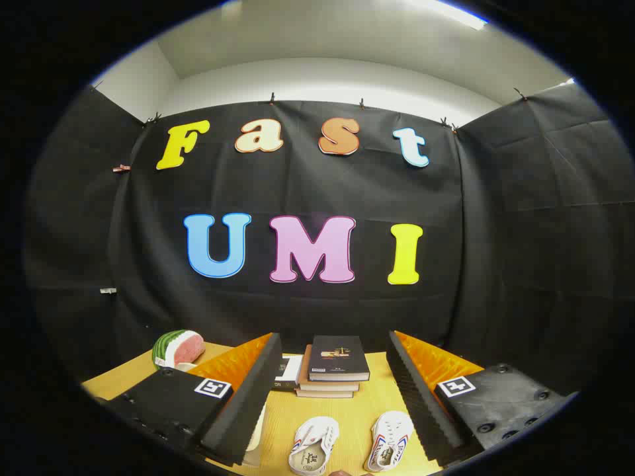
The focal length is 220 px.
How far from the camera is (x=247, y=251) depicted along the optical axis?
91.0cm

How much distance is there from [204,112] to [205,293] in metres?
1.153

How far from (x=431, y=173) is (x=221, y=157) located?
1063 mm

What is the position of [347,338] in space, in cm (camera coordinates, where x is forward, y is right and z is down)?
(69.2, 10.0, 40.9)

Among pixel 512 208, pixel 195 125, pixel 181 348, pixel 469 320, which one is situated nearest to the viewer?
pixel 181 348

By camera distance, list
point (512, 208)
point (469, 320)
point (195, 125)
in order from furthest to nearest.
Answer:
point (195, 125)
point (469, 320)
point (512, 208)

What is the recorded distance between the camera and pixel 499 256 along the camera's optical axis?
2.486 ft

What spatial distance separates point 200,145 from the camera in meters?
0.930

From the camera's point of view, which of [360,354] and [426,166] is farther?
[426,166]

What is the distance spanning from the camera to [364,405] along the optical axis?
40.3cm

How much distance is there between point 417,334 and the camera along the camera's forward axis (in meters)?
0.901

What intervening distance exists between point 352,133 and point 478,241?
35.15 inches

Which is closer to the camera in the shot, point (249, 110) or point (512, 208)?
point (512, 208)

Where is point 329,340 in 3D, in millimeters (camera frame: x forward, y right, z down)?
(678, 33, 407)

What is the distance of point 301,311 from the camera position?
2.937 ft

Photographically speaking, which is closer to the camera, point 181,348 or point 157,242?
point 181,348

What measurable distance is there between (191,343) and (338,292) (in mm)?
660

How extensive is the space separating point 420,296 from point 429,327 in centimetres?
21.4

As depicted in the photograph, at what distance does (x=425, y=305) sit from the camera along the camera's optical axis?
0.919 metres

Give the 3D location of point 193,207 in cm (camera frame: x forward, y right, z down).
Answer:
(91.3, -59.7, -16.9)

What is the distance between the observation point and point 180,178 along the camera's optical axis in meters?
0.921

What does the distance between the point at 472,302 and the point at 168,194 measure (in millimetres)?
1679

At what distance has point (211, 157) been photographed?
927 mm
